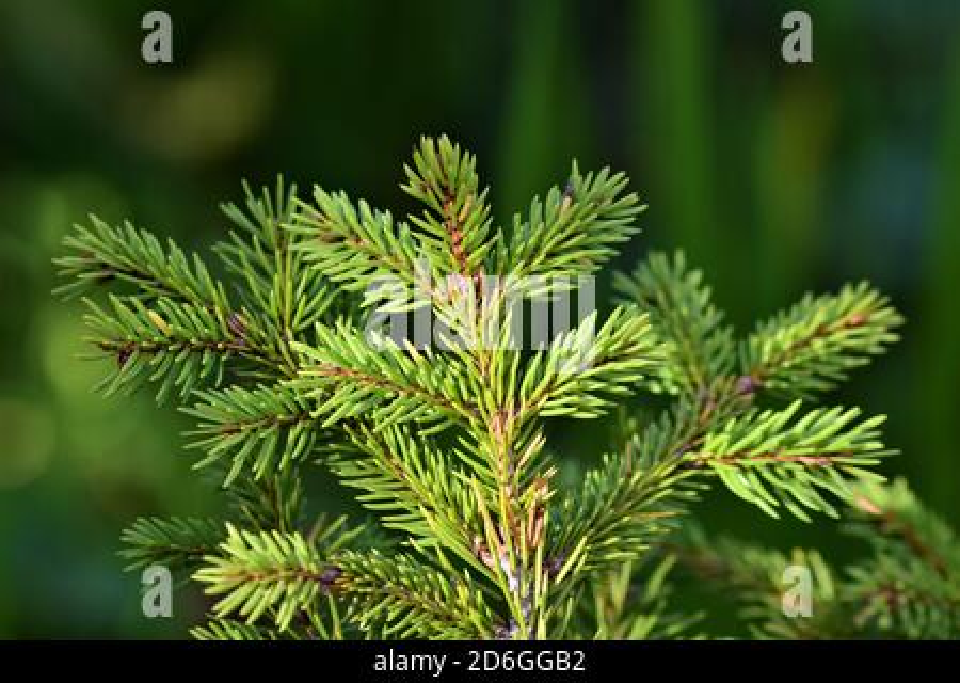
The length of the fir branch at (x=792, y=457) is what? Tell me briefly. It comes to about 4.4 cm.
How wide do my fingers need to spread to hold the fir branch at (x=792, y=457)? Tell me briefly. About 2.4 cm.
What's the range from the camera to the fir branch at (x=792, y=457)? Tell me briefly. Somewhere near 47.0 cm.
